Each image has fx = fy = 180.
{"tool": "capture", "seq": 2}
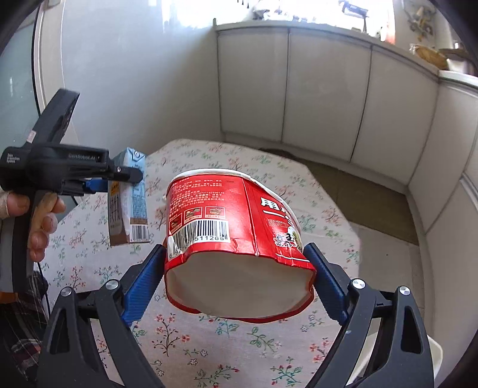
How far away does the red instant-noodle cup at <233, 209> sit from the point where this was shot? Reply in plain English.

Judging by eye, the red instant-noodle cup at <233, 209> is 9.6 centimetres from the camera.

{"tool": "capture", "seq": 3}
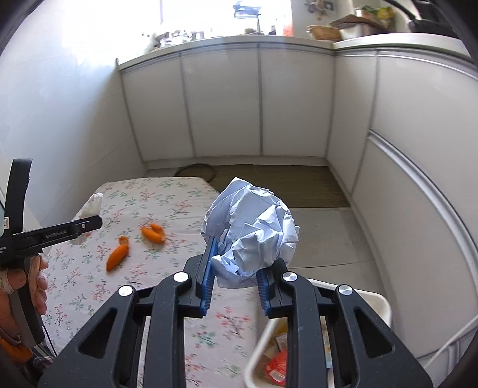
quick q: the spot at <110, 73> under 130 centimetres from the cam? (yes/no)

yes

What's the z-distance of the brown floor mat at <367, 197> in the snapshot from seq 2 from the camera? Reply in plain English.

In camera coordinates, the brown floor mat at <367, 197> in the snapshot from seq 2 has a depth of 75.4 centimetres.

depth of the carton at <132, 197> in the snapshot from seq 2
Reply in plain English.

The carton at <132, 197> in the snapshot from seq 2 appears at a camera distance of 19.0 centimetres.

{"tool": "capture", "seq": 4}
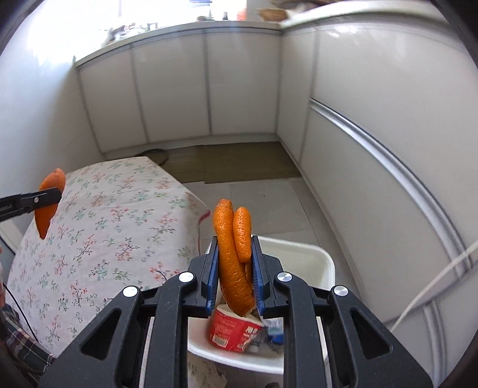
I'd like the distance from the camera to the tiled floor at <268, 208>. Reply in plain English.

The estimated depth of the tiled floor at <268, 208> from the camera is 74.2 centimetres.

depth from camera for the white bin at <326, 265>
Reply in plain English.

The estimated depth of the white bin at <326, 265> from the camera is 28.6 centimetres.

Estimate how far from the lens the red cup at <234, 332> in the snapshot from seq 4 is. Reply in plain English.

From where the picture was taken, the red cup at <234, 332> in the snapshot from seq 4 is about 30.4 centimetres away.

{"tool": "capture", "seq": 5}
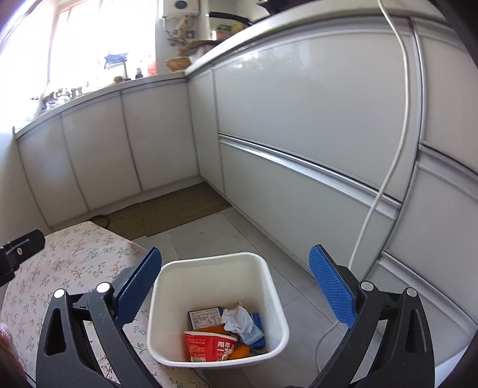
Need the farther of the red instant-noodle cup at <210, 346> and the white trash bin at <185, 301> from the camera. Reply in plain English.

In terms of distance to the camera, between the red instant-noodle cup at <210, 346> and the white trash bin at <185, 301> the larger belongs to the white trash bin.

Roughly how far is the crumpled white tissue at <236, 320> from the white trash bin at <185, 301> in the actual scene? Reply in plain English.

Measured point to point, the crumpled white tissue at <236, 320> and the white trash bin at <185, 301> are 13.3 centimetres apart.

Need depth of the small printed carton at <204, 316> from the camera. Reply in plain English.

The distance between the camera and the small printed carton at <204, 316> comes out to 41.0 centimetres.

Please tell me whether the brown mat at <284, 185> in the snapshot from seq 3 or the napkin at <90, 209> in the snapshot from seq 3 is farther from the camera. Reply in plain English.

Ranking the brown mat at <284, 185> in the snapshot from seq 3 and the napkin at <90, 209> in the snapshot from seq 3 by depth, the farther comes out as the brown mat.

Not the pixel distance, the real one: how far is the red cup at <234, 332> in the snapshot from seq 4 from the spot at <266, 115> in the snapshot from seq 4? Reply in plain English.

The red cup at <234, 332> in the snapshot from seq 4 and the spot at <266, 115> in the snapshot from seq 4 are 106.3 centimetres apart.

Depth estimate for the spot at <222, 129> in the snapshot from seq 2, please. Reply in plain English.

The camera is separated from the spot at <222, 129> in the snapshot from seq 2 by 112.8 centimetres.

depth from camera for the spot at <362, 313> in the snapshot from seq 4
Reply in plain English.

Relative to the camera, the spot at <362, 313> in the snapshot from seq 4 sits at a depth of 4.7 centimetres.

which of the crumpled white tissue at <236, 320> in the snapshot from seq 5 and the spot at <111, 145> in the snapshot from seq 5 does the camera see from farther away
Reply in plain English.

Out of the crumpled white tissue at <236, 320> in the snapshot from seq 5 and the spot at <111, 145> in the snapshot from seq 5, the one further from the camera is the spot at <111, 145> in the snapshot from seq 5.

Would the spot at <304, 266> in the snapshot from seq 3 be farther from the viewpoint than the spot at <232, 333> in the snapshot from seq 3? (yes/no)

yes

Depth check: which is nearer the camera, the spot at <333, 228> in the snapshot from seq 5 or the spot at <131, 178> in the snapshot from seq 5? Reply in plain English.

The spot at <333, 228> in the snapshot from seq 5 and the spot at <131, 178> in the snapshot from seq 5 differ in depth, and the closer of them is the spot at <333, 228> in the snapshot from seq 5.

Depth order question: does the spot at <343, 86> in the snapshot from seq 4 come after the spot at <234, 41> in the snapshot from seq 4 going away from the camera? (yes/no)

no

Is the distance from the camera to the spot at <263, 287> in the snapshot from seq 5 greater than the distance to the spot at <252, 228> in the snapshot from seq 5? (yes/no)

no

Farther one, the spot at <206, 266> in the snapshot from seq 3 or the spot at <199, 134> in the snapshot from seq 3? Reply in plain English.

From the camera's viewpoint, the farther of the spot at <206, 266> in the snapshot from seq 3 and the spot at <199, 134> in the snapshot from seq 3 is the spot at <199, 134> in the snapshot from seq 3.

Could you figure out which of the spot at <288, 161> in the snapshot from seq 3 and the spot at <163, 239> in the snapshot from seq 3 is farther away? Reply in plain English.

Comparing how far the spot at <288, 161> in the snapshot from seq 3 and the spot at <163, 239> in the snapshot from seq 3 are from the camera, the farther is the spot at <288, 161> in the snapshot from seq 3.

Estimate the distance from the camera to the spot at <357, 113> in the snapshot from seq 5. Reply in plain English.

From the lens, the spot at <357, 113> in the snapshot from seq 5 is about 24.8 centimetres away.

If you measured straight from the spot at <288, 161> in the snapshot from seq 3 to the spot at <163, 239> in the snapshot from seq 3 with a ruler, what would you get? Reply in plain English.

Straight-line distance, the spot at <288, 161> in the snapshot from seq 3 to the spot at <163, 239> in the snapshot from seq 3: 90.9 centimetres.

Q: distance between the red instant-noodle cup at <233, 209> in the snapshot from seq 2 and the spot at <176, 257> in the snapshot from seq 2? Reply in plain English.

The actual distance between the red instant-noodle cup at <233, 209> in the snapshot from seq 2 and the spot at <176, 257> in the snapshot from seq 2 is close to 3.8 centimetres.

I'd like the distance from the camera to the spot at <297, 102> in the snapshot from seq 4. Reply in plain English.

Relative to the camera, the spot at <297, 102> in the snapshot from seq 4 sits at a depth of 72.3 centimetres.

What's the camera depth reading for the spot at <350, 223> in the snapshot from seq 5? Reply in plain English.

The distance between the lens and the spot at <350, 223> in the snapshot from seq 5 is 33.5 centimetres.

